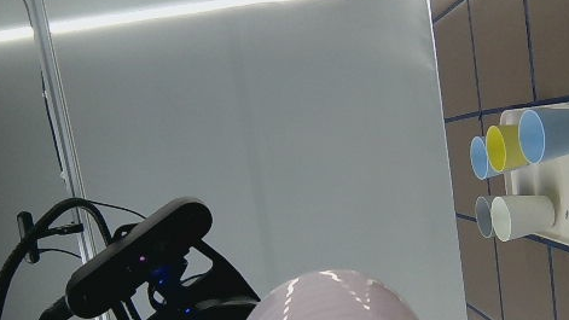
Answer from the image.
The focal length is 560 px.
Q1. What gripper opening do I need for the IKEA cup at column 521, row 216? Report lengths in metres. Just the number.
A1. 0.066

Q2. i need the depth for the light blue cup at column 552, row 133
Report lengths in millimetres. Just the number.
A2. 755

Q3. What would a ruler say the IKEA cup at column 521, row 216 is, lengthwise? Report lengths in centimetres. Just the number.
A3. 10.0

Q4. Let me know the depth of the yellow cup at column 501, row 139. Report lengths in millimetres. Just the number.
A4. 895

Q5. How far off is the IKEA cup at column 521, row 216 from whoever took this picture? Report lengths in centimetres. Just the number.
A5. 92.0

